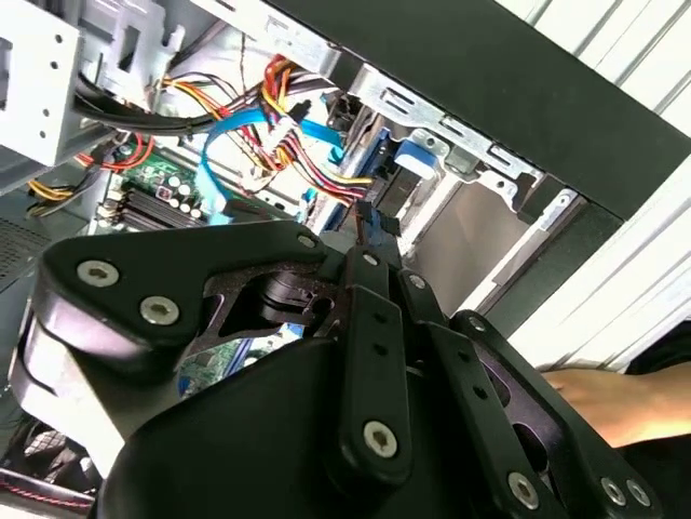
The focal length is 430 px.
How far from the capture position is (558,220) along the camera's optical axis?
7.08 inches

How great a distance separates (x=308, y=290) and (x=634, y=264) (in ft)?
1.25

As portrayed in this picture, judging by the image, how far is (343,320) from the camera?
0.299 ft

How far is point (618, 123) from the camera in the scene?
0.15m

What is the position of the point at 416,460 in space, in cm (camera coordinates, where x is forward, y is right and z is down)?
(7.2, 1.2, 3.4)

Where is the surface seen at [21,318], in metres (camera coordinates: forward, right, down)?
(0.335, -0.256, 0.049)

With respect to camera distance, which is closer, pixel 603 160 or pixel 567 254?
pixel 603 160

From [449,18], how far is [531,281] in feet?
0.37

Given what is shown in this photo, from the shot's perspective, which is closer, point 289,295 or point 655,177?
point 289,295

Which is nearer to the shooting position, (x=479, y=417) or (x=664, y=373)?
(x=479, y=417)

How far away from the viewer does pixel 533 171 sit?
17.1 centimetres

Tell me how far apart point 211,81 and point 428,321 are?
0.26 metres

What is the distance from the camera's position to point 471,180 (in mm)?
186

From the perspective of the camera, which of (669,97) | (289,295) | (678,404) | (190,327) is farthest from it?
(678,404)

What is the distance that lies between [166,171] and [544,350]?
0.40 metres

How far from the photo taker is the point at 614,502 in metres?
0.08

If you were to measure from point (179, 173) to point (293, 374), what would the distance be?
0.31 m

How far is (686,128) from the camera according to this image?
0.32 metres

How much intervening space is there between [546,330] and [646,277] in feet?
0.33

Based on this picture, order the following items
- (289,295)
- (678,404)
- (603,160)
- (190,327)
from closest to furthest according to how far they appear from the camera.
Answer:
(190,327) → (289,295) → (603,160) → (678,404)

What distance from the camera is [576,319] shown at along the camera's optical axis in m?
0.42

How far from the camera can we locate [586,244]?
17.9 centimetres

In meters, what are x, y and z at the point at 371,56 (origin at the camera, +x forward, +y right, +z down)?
(0.149, 0.010, -0.070)
